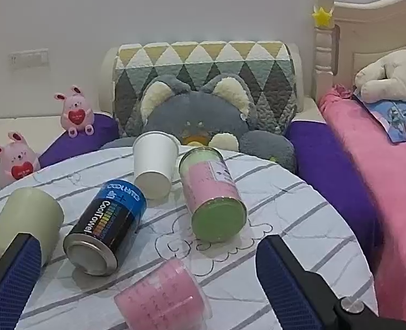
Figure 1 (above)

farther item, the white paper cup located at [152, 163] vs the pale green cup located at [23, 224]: white paper cup
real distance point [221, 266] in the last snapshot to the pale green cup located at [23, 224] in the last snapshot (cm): 22.2
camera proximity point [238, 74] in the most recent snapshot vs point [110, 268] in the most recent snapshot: point [110, 268] in the most recent snapshot
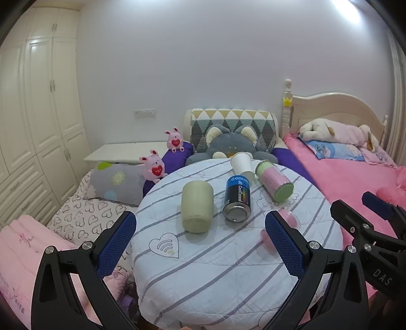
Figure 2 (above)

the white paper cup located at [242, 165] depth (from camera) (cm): 46.7
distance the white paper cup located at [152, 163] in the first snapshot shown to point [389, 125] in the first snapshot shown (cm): 84.2
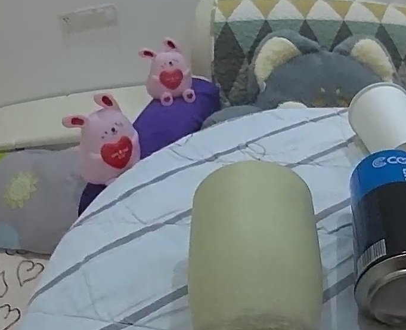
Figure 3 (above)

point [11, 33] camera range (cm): 132.3
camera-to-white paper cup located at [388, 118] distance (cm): 30.6
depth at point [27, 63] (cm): 139.4
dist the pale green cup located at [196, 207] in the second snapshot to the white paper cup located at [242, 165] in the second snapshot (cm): 22.4
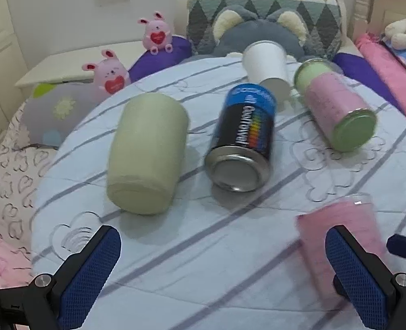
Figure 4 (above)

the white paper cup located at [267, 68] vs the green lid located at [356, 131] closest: green lid
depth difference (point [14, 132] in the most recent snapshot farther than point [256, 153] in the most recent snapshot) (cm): 86.8
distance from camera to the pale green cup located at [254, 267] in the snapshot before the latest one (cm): 16.2
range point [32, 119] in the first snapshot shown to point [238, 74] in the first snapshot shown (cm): 104.3
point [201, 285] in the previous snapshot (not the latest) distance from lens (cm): 16.9
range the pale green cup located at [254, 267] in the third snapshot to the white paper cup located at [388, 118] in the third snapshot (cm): 22.5
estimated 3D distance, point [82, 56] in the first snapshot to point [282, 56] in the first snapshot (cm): 83.4
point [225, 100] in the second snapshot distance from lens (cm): 120.9
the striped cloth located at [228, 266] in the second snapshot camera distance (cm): 24.4
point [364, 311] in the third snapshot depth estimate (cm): 18.7
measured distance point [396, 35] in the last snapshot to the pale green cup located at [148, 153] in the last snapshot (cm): 114.5
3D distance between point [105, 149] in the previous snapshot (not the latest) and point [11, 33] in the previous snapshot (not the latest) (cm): 112.4
